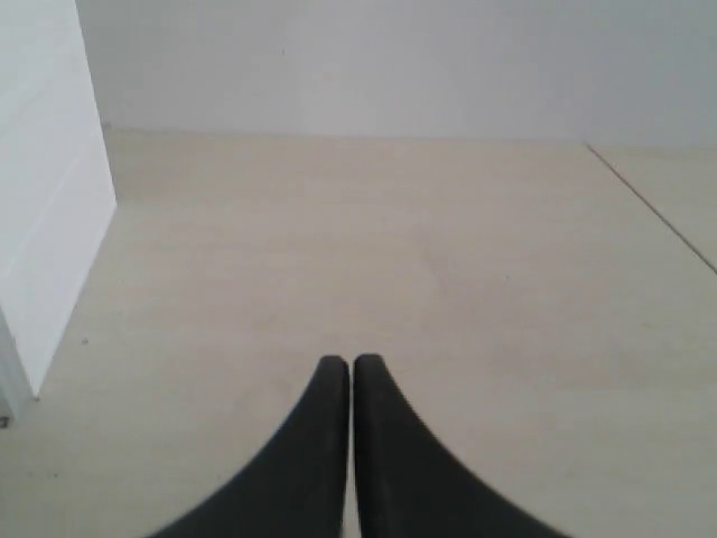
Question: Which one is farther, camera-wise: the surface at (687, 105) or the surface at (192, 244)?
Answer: the surface at (687, 105)

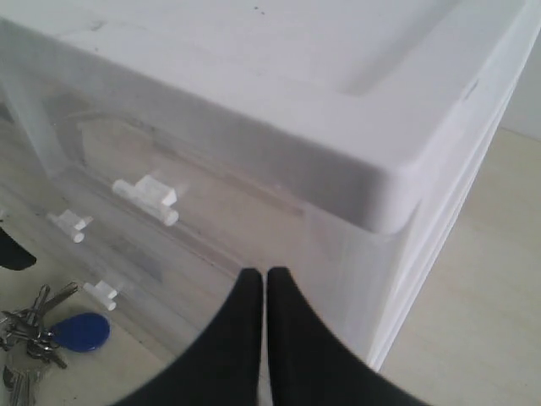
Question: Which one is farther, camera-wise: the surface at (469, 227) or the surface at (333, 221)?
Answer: the surface at (469, 227)

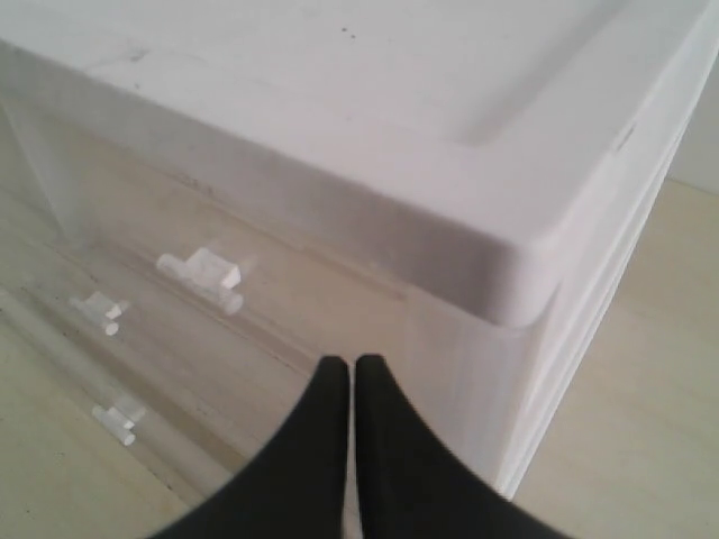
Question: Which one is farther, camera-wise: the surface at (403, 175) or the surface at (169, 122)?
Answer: the surface at (169, 122)

